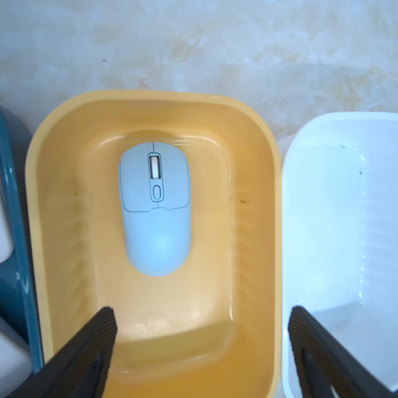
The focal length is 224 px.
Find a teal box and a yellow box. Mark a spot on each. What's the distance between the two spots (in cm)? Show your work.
Teal box: at (6, 138), depth ≈ 12.1 cm
Yellow box: at (151, 94), depth ≈ 13.8 cm
Difference in the image plane ≈ 8.0 cm
Depth difference = 13.8 - 12.1 = 1.7 cm
Total distance = √(difference in the image plane² + depth difference²) = √(8.0² + 1.7²) = 8.2 cm
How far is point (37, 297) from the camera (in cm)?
13.4
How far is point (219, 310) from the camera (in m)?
0.231
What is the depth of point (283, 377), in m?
0.180
